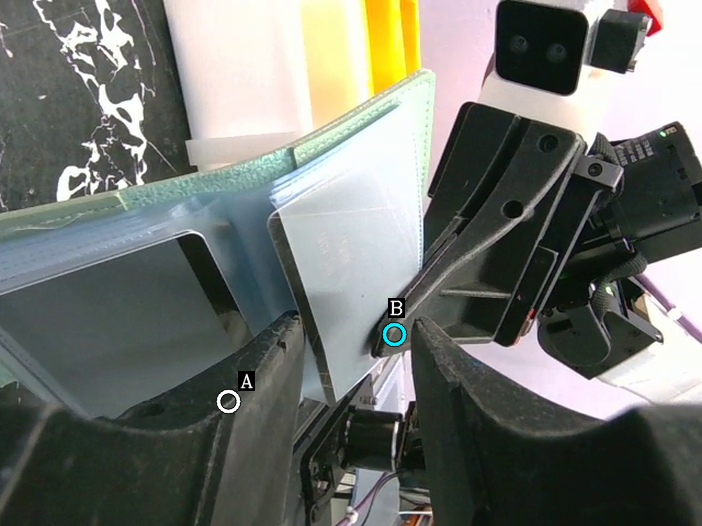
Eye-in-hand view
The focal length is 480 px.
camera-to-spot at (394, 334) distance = 0.170 metres
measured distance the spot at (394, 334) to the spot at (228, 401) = 0.098 metres
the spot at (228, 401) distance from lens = 0.080 metres
